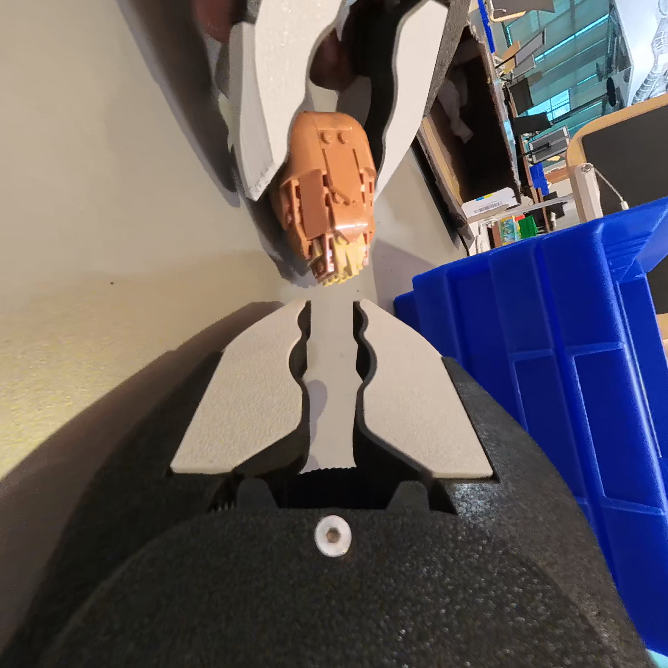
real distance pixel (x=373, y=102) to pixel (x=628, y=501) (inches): 8.9
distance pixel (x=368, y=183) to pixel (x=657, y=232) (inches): 7.4
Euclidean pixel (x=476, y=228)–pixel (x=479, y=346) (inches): 16.0
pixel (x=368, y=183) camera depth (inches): 5.6
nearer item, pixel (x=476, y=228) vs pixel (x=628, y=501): pixel (x=628, y=501)
